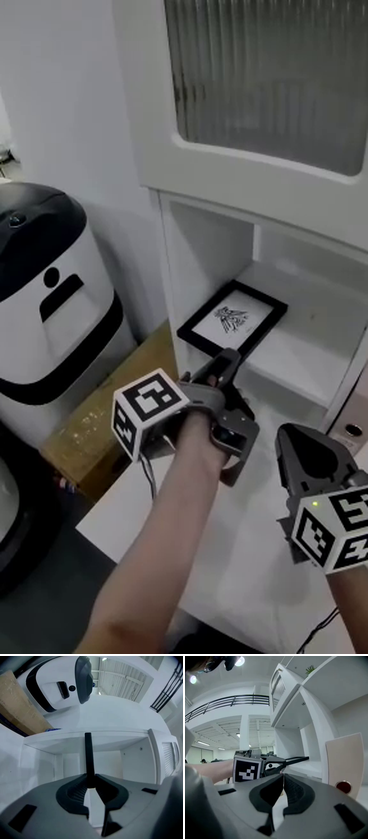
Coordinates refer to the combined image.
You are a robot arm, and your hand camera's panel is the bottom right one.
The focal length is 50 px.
- Please report the distance between the lens and the shelf floor at (306, 769). (in millimetres) Just the number.
= 130
- For this image, determine the depth of pixel (286, 715). (in millimetres) Just the number.
= 237
- depth check: pixel (327, 735) vs pixel (235, 732), which is farther
= pixel (235, 732)
- Estimate the camera's range to pixel (322, 715). (in millimetres) Just the number.
= 94
- Estimate depth: pixel (325, 761). (in millimetres) Just the number.
= 74
- Is pixel (242, 772) out past 200 millimetres from the camera?
= nope
